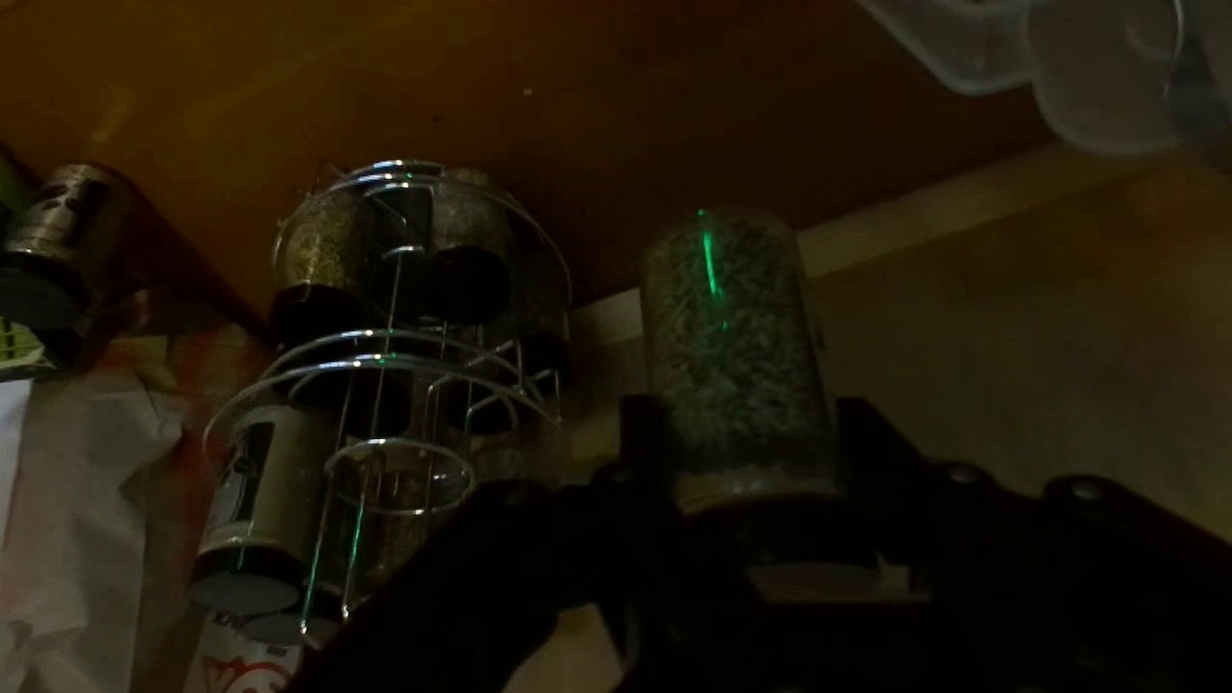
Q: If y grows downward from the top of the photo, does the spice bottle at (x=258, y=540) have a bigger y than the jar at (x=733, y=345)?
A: yes
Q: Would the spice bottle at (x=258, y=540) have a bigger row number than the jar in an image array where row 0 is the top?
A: yes
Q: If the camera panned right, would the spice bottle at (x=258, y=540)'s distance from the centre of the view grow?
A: yes
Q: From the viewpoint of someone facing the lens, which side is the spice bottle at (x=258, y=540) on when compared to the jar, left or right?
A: right
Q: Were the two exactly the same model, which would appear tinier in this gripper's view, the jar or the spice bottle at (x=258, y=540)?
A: the spice bottle
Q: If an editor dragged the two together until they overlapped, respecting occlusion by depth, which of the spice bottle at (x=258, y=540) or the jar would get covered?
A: the spice bottle
